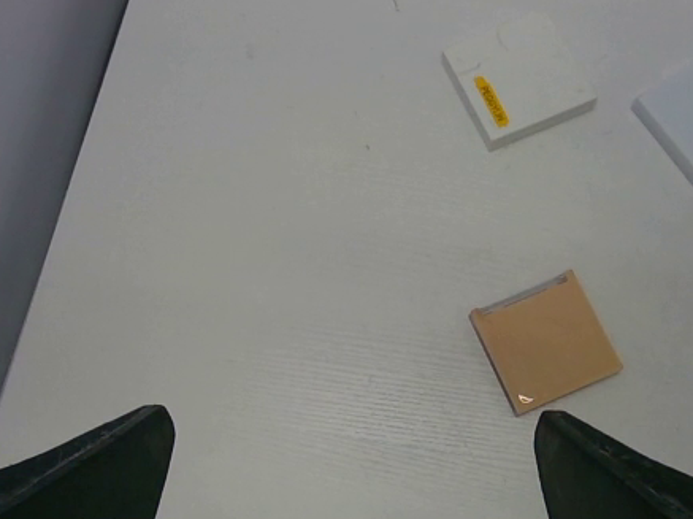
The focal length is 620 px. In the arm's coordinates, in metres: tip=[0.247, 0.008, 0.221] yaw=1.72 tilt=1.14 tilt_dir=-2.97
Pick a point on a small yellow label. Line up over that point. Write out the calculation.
Small yellow label: at (482, 84)
Where the gripper would land: (382, 476)
Error right in the picture ≈ 0.064 m
Error up in the picture ≈ 0.245 m
Picture right, in the arm's axes = (cos(yaw), sin(yaw)) = (cos(1.72), sin(1.72)) = (-0.149, 0.989)
Picture up, in the arm's axes = (-sin(yaw), cos(yaw)) = (-0.989, -0.149)
Move = error right × picture right + error up × picture up = 0.064 × (-0.149, 0.989) + 0.245 × (-0.989, -0.149) = (-0.252, 0.027) m
Goal = tip + move = (0.247, 0.008) + (-0.252, 0.027) = (-0.005, 0.035) m
Length of the move = √((-0.252)² + 0.027²) = 0.253 m
Lined up already (within 0.02 m)? 0.253 ≥ 0.02, so no
